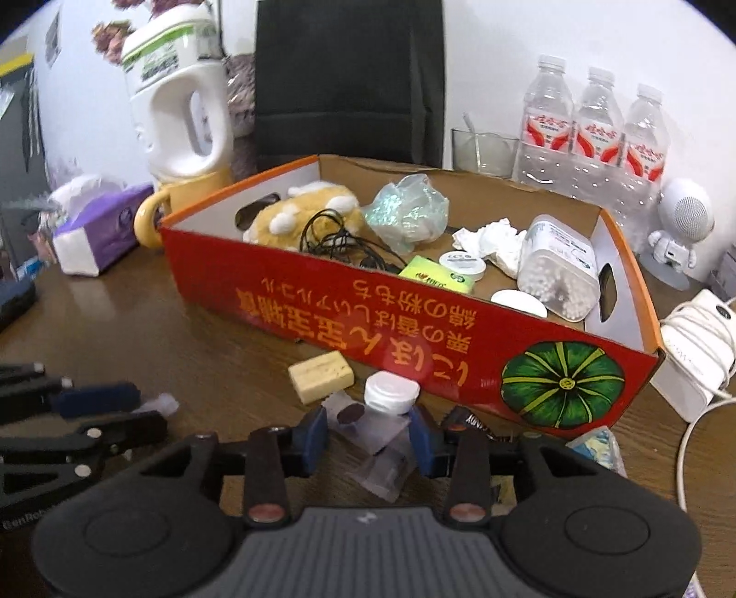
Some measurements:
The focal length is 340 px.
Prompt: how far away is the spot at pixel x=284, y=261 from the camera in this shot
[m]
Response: About 0.171 m

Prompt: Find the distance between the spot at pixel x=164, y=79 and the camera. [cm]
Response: About 23.1 cm

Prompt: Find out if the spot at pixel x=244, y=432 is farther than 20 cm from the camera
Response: No

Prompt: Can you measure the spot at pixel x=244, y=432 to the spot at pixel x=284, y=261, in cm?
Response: About 9.2 cm

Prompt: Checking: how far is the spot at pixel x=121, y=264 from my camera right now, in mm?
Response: About 328 mm

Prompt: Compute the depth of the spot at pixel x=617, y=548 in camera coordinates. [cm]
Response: About 3.8 cm

